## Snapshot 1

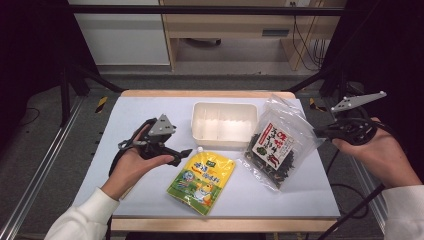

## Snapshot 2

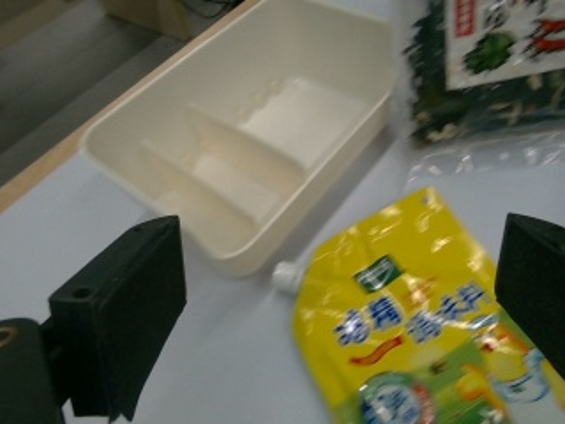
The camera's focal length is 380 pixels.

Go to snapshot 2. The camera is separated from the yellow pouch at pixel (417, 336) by 24 centimetres.
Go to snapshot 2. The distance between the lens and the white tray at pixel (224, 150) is 34 centimetres.
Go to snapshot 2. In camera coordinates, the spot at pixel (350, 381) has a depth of 22 centimetres.
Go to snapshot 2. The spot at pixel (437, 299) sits 25 centimetres from the camera.
